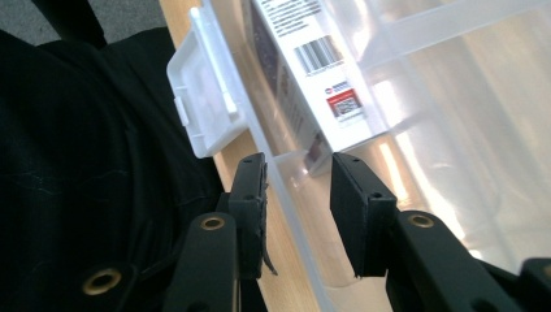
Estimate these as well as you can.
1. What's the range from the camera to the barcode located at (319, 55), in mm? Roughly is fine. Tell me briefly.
Roughly 151 millimeters.
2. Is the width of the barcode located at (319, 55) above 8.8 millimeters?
Yes.
